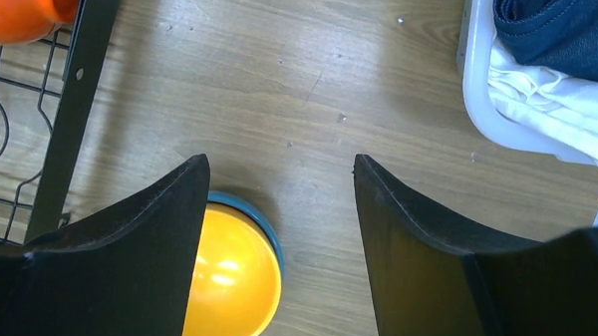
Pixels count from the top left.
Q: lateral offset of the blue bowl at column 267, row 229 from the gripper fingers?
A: 1.4 cm left.
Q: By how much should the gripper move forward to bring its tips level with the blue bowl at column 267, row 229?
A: 3.9 cm.
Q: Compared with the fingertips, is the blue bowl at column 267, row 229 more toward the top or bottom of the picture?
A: Bottom.
